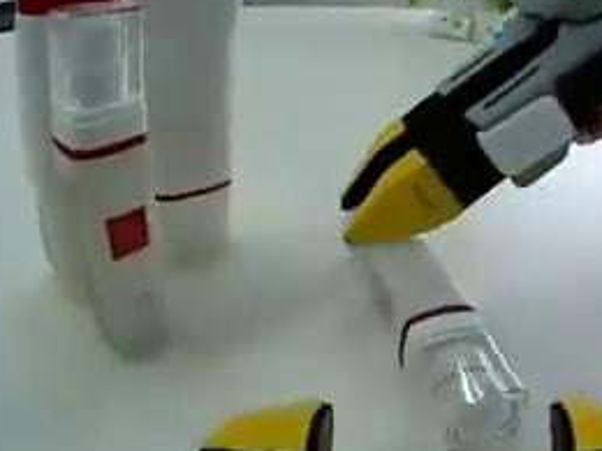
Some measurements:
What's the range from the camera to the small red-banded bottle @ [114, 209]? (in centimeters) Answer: 14.8 centimeters.
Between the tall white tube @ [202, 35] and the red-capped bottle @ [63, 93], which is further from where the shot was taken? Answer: The tall white tube.
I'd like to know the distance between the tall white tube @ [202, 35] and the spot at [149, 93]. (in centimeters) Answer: 3.2 centimeters.
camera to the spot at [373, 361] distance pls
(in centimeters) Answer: 18.3 centimeters.
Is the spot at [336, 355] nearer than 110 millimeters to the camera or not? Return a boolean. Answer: False
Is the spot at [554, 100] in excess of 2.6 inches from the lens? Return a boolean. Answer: True
